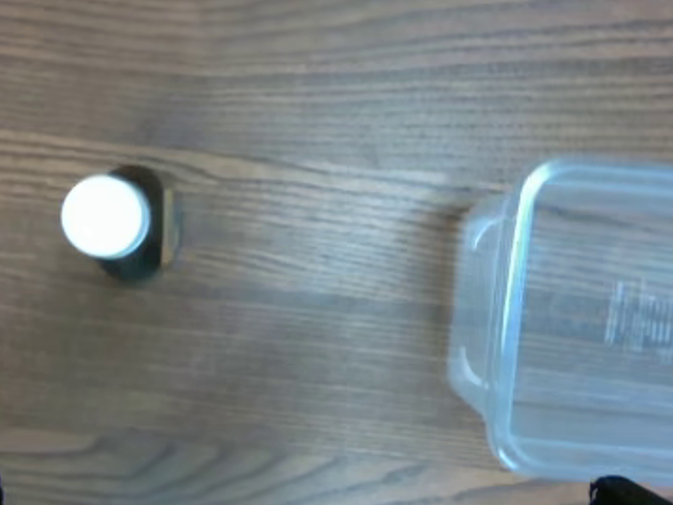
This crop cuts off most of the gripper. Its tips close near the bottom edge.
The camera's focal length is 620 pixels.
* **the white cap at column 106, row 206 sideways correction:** 6.7 centimeters left
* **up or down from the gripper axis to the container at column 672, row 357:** down
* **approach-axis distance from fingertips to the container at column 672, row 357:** 22.7 centimeters
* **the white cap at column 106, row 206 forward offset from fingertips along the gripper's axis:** 14.2 centimeters
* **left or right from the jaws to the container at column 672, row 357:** right
